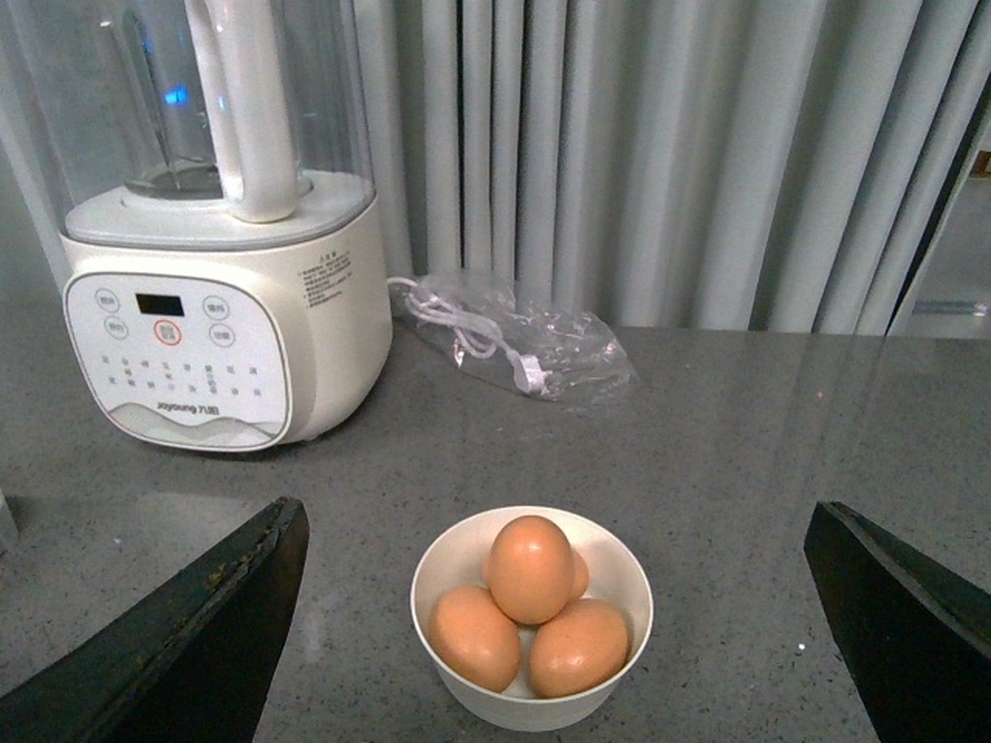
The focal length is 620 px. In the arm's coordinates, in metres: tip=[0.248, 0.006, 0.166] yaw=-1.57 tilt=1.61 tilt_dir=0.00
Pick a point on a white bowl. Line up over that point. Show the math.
White bowl: pixel (533, 705)
Going straight down, the gripper lands: below the image
Error right in the image ≈ 0.004 m
Error up in the image ≈ 0.088 m
Image right, in the arm's axes = (cos(yaw), sin(yaw)) = (cos(-1.57), sin(-1.57)) = (0.001, -1.000)
Image up, in the arm's axes = (-sin(yaw), cos(yaw)) = (1.000, 0.001)
Move = error right · image right + error up · image up = 0.004 · (0.001, -1.000) + 0.088 · (1.000, 0.001) = (0.088, -0.004) m
Target = tip + move = (0.248, 0.006) + (0.088, -0.004) = (0.336, 0.002) m
Distance to move = √(0.088² + (-0.004)²) = 0.088 m
Lined up before the move (within 0.02 m)? 0.088 ≥ 0.02, so no
